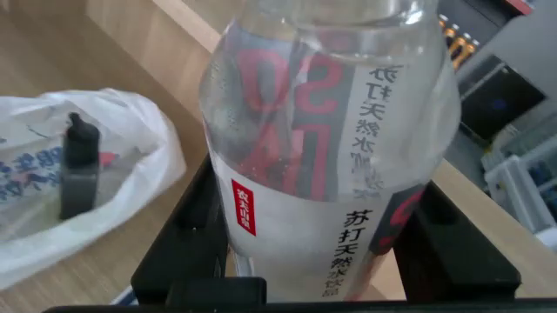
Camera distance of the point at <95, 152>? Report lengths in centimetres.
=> 31.5 centimeters
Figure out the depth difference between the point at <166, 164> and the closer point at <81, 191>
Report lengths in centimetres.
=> 6.0 centimeters
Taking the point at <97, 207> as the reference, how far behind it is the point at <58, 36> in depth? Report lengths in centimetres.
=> 17.9 centimeters
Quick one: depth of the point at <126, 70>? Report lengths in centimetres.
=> 59.7 centimeters
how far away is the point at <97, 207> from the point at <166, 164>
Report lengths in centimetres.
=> 11.0 centimeters
